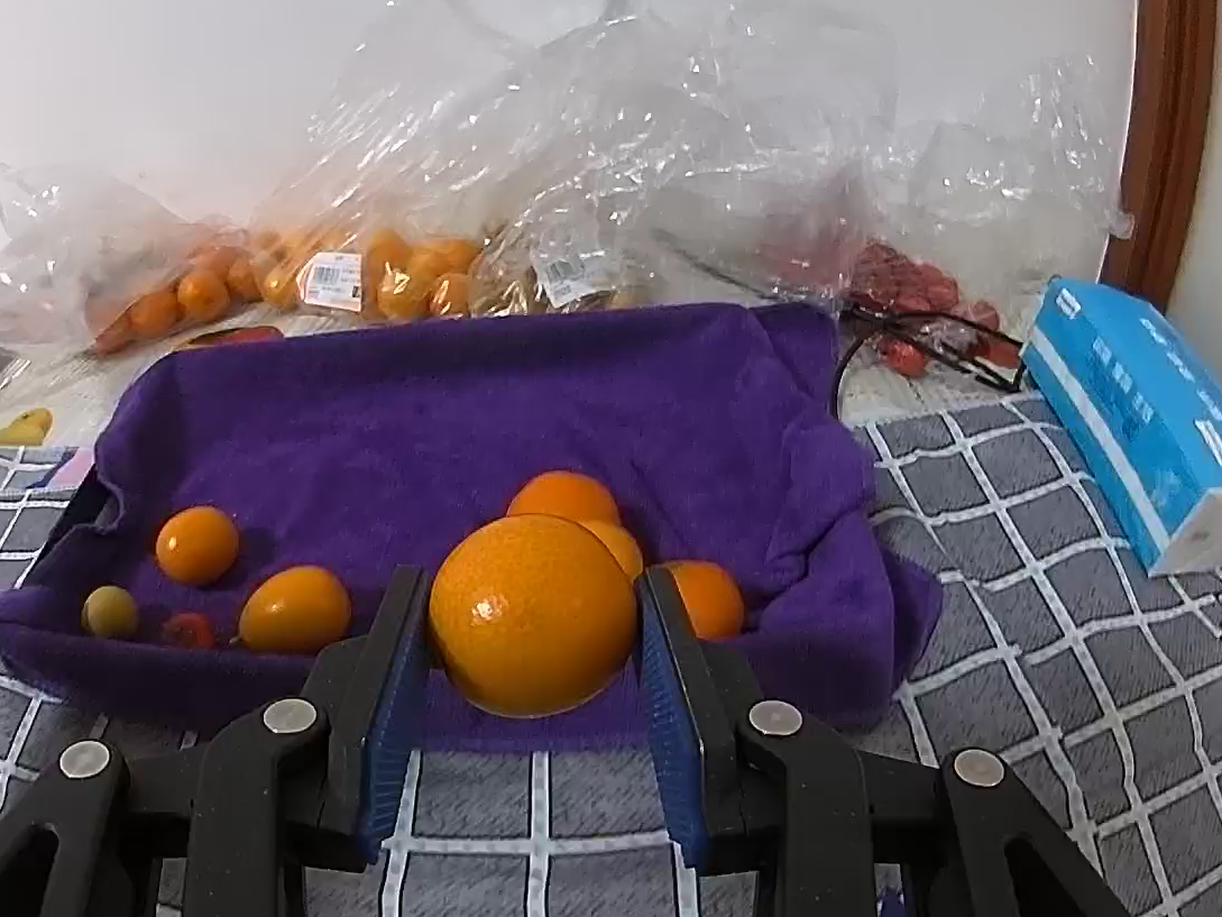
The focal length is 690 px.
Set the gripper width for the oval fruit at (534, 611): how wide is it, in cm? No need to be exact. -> 3
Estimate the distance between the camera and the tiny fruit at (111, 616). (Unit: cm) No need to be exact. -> 23
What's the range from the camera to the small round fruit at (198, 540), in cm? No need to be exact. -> 26
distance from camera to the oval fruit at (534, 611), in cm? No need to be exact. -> 10
